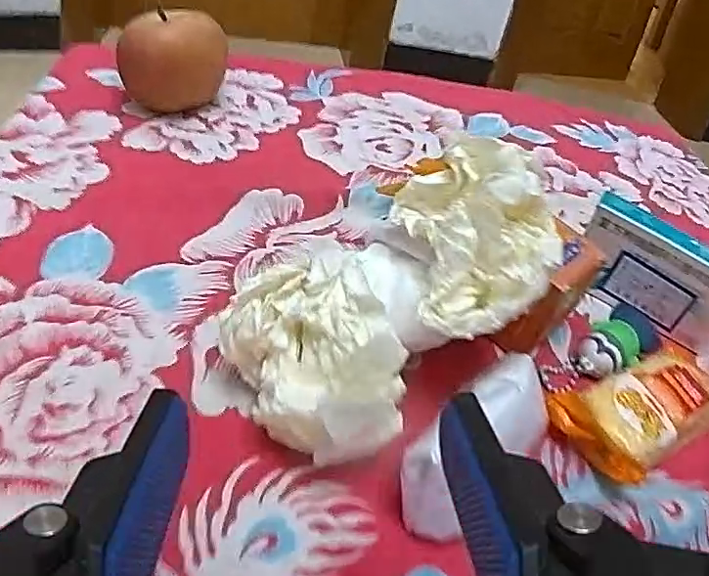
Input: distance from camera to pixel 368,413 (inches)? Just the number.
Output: 7.1
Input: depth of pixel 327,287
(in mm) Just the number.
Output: 186
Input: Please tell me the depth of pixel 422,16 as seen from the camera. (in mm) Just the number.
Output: 1626
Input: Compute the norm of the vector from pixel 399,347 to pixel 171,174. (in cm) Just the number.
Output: 17.9
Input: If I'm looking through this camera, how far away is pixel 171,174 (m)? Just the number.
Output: 0.304
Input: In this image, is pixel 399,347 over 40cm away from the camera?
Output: No.
